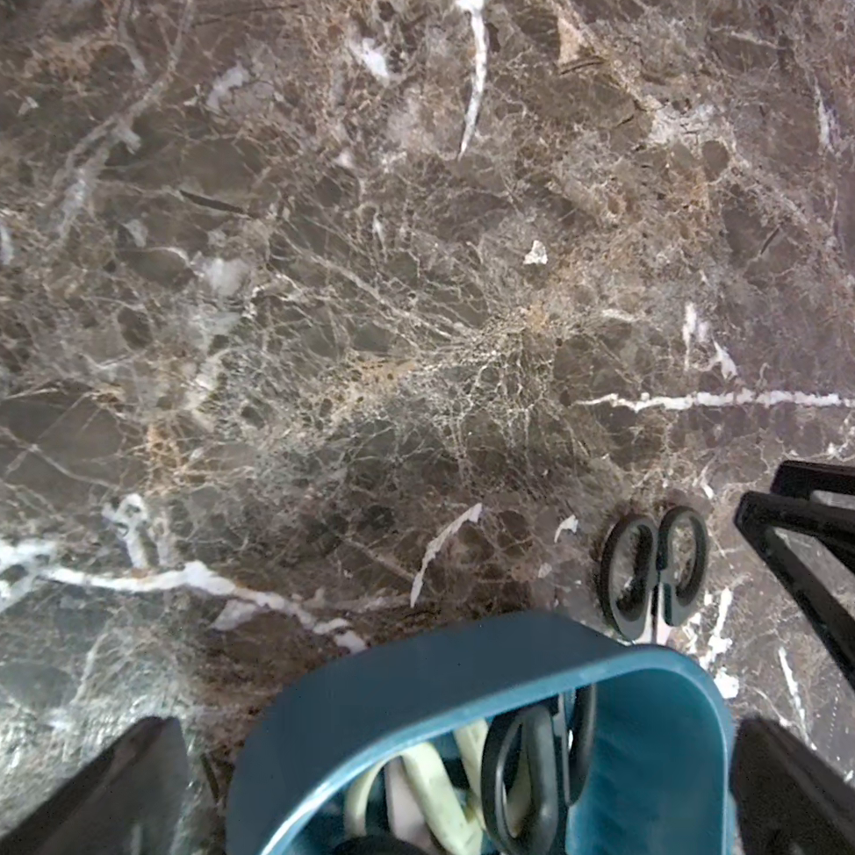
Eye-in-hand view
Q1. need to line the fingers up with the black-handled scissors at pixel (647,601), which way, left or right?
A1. right

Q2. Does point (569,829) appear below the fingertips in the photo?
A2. yes

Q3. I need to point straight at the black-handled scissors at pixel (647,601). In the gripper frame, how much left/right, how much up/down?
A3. 8.2 centimeters to the right; 9.4 centimeters down

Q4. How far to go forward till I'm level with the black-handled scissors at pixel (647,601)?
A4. ~13.1 centimeters

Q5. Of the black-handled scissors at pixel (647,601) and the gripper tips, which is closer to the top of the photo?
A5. the black-handled scissors at pixel (647,601)

